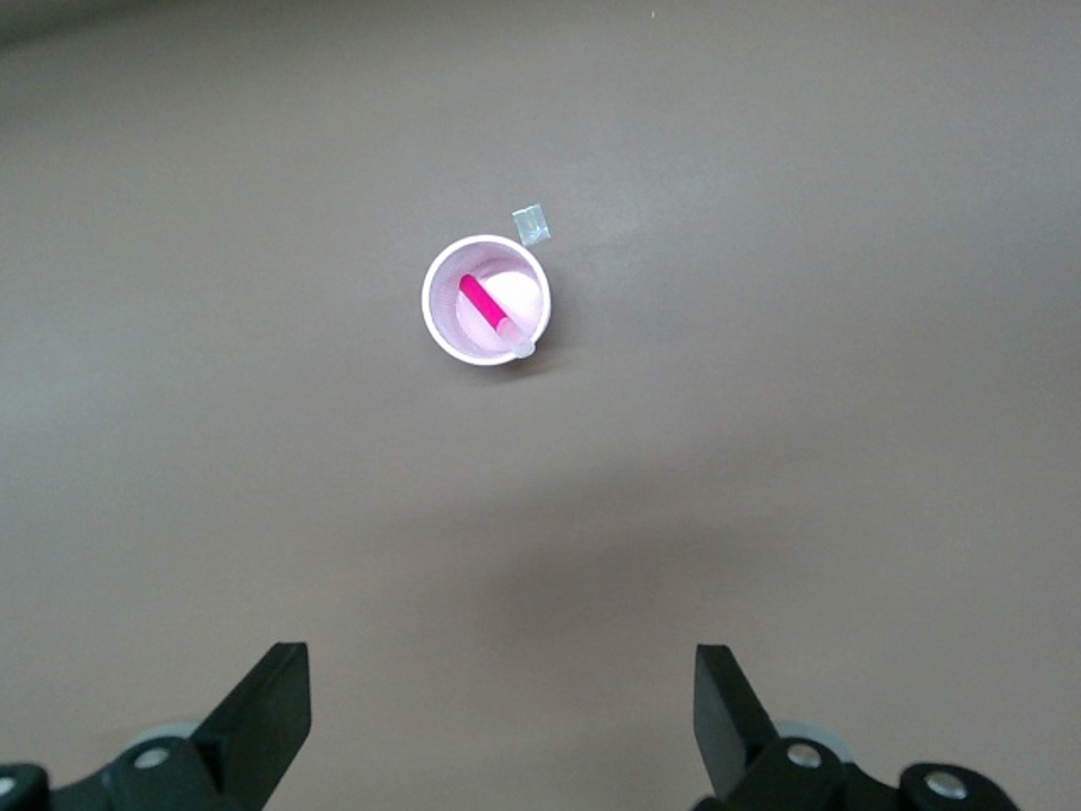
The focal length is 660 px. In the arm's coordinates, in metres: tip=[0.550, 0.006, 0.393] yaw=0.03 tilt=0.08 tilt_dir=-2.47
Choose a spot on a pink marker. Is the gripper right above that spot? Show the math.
Pink marker: at (516, 338)
Going straight down, the gripper lands at: (563, 422)
Offset right in the picture ≈ -0.029 m
Offset up in the picture ≈ 0.074 m
Picture right, in the arm's axes = (cos(yaw), sin(yaw)) = (cos(0.03), sin(0.03)) = (1.000, 0.030)
Picture up, in the arm's axes = (-sin(yaw), cos(yaw)) = (-0.030, 1.000)
Move = offset right × picture right + offset up × picture up = -0.029 × (1.000, 0.030) + 0.074 × (-0.030, 1.000) = (-0.031, 0.073) m
New position = tip + move = (0.550, 0.006) + (-0.031, 0.073) = (0.519, 0.079) m
Distance to move = √((-0.031)² + 0.073²) = 0.079 m
Lined up (within 0.02 m)? 0.079 ≥ 0.02, so no
